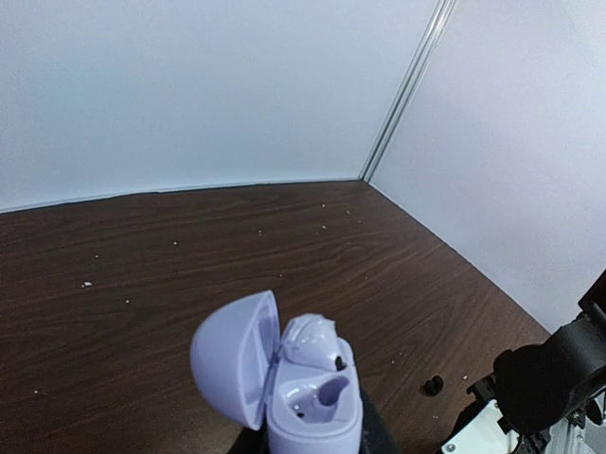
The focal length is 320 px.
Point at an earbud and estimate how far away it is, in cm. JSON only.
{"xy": [310, 344], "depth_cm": 7.6}
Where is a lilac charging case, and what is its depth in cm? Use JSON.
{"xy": [256, 375], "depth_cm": 6.7}
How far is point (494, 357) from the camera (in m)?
0.450
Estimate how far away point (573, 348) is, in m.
0.133
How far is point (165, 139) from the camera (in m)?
0.469
